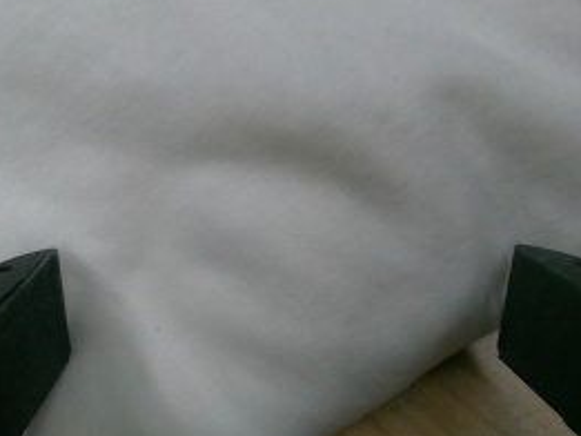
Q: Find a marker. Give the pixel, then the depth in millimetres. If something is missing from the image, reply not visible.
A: not visible
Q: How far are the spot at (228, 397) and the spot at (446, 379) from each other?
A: About 56 millimetres, straight-line.
